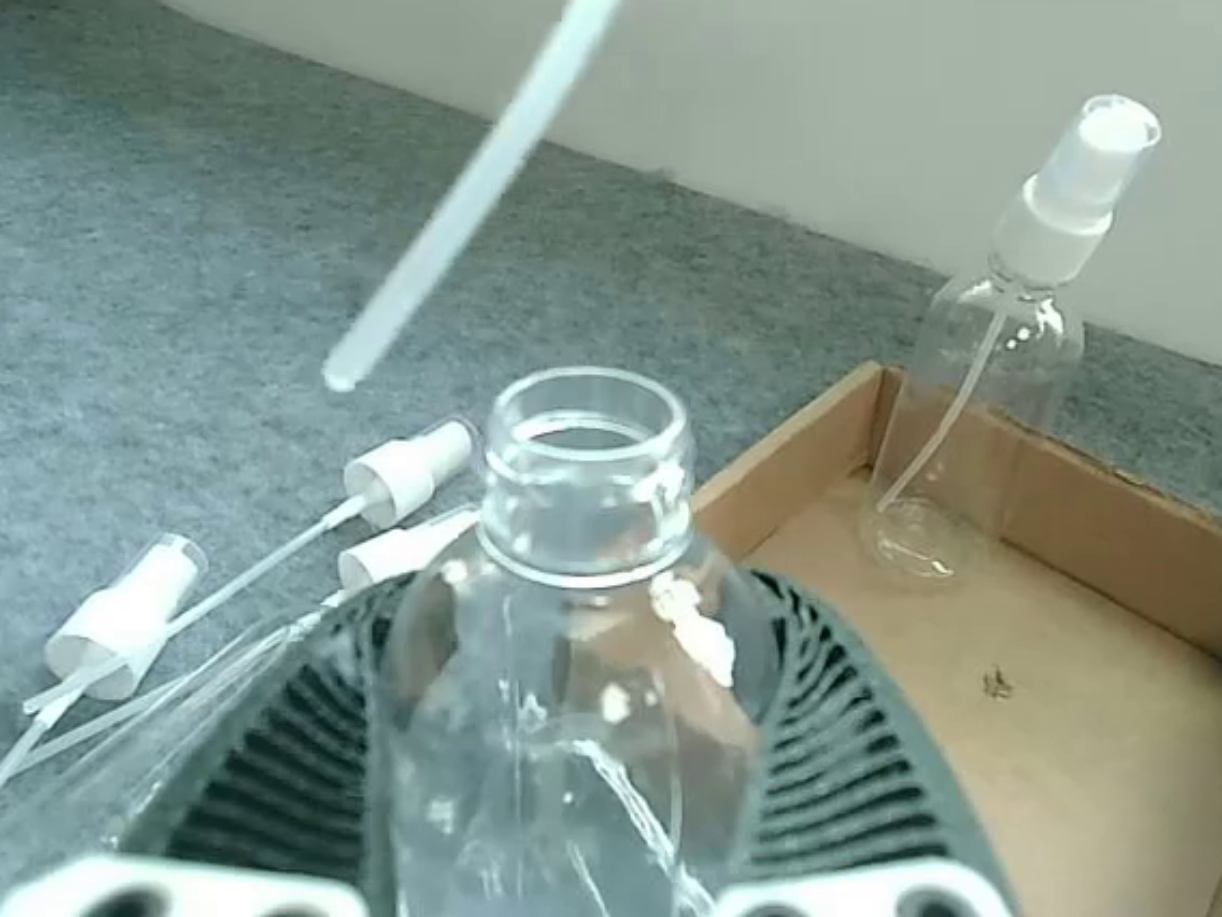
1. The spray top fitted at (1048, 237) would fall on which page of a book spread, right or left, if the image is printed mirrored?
left
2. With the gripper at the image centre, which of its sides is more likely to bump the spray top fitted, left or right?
right
